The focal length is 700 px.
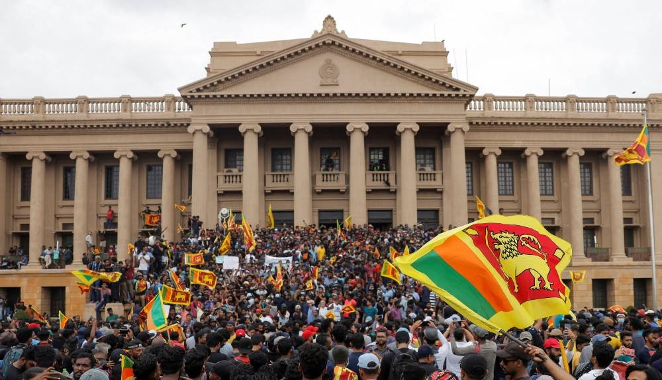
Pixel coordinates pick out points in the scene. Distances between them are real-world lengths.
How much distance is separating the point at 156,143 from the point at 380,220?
15.9 metres

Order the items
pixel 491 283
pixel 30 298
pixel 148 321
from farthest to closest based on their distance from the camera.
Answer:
pixel 30 298 → pixel 148 321 → pixel 491 283

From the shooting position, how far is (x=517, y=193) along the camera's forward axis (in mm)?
48344

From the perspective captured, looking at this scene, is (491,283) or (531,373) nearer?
(491,283)

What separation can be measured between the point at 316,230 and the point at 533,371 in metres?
26.8

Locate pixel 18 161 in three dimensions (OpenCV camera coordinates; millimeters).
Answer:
(-21949, -2021, 49062)

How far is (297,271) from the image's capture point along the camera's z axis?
28.6m

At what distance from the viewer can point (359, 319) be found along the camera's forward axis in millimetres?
22453

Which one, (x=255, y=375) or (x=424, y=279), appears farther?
(x=424, y=279)

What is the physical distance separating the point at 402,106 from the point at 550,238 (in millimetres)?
34236

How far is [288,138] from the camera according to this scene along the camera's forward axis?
45844 mm

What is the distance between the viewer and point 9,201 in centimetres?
4844

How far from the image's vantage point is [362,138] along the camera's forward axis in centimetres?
4269

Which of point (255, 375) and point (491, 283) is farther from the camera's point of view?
point (491, 283)

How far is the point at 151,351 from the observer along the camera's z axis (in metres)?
6.93

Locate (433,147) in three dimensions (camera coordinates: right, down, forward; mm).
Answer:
(6823, -2830, 46344)

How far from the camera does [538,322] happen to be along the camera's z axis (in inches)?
545

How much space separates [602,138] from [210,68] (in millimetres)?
27007

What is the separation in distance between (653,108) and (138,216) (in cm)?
3623

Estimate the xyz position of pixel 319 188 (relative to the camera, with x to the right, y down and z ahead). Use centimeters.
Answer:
(-73, -10, 4422)

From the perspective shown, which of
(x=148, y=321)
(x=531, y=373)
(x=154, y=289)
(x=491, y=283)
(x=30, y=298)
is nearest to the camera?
(x=491, y=283)

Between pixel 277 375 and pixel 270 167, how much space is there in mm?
37853

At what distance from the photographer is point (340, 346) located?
8.30 m
